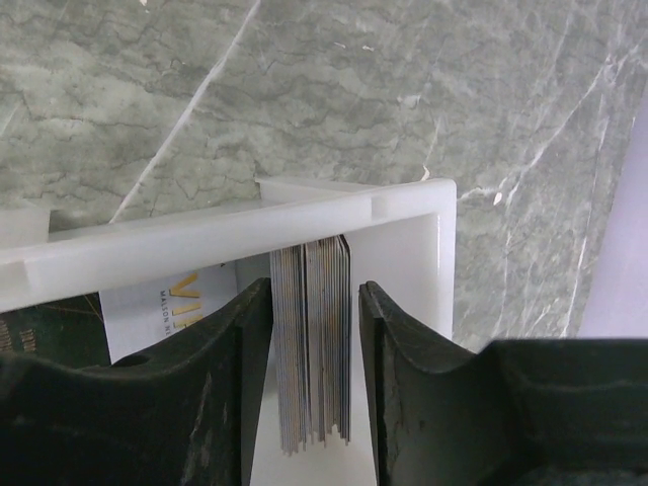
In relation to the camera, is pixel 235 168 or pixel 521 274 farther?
pixel 521 274

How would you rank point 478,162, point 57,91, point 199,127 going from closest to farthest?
point 57,91
point 199,127
point 478,162

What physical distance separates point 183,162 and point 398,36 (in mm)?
131

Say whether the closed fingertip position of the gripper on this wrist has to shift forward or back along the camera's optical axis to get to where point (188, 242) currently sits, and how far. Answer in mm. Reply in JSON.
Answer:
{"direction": "back", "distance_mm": 59}

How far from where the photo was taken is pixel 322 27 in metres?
0.183

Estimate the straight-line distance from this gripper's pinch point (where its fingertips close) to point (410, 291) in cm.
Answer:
3.3

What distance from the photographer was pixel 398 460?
2.83 inches

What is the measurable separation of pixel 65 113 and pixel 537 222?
1.048 feet

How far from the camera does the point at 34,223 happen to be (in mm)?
128

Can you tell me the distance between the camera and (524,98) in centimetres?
28.1

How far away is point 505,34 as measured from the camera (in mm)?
256

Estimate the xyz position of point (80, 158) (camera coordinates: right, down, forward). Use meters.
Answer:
(-0.089, -0.029, 0.140)

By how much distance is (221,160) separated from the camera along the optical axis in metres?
0.168

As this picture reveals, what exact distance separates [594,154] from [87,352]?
408 millimetres

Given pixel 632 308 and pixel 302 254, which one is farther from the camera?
pixel 632 308

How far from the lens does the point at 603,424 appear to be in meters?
0.030

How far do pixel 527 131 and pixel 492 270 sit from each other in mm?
106

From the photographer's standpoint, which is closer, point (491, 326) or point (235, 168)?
point (235, 168)

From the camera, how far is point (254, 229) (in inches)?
3.92

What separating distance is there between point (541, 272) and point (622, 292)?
164mm

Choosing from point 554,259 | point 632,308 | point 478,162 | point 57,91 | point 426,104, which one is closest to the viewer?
point 57,91

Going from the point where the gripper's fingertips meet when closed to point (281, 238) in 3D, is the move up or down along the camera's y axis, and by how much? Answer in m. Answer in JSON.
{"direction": "up", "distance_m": 0.017}

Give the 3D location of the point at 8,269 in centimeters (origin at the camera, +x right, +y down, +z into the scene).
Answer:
(-5.8, 0.5, 7.1)

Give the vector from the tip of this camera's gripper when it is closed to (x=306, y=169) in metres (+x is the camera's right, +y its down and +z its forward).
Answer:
(-0.009, -0.051, 0.042)

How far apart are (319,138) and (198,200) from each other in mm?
65

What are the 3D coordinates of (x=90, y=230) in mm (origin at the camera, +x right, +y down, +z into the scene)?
(-88, -4, 145)

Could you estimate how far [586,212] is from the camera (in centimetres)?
36.9
